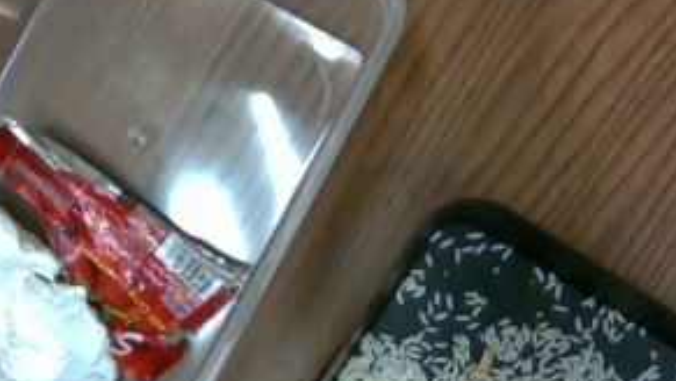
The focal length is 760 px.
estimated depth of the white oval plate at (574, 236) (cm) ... Not in frame
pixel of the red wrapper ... (114, 249)
